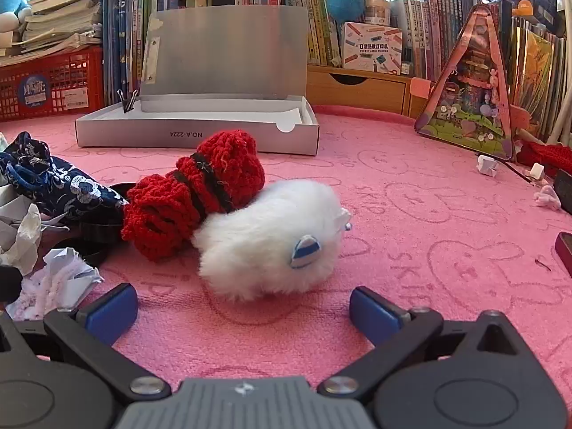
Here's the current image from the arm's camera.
Measuring sideways from the pink triangular toy house, which edge of the frame, right or left, could a ruler reach only in the longest distance?
[a] left [b] right
a
Scanning the photo from top to bottom, do you reach the red roll before the pink triangular toy house?
[a] yes [b] no
b
Of the two ends of the x-interval covering the pink triangular toy house and the white plush, which, left or right, is set by the pink triangular toy house?
[a] right [b] left
a
Under the convention that brightness falls off with distance from the lens in a depth image, which object shows up more brightly, the red roll or the pink triangular toy house?
[a] the pink triangular toy house [b] the red roll
b
Rotating the image by a half turn, which half holds the red roll, left or right?
[a] right [b] left
a
If you cut the picture in two and binned the half without the red roll, which half, left or right, did you bin?
[a] right [b] left
a
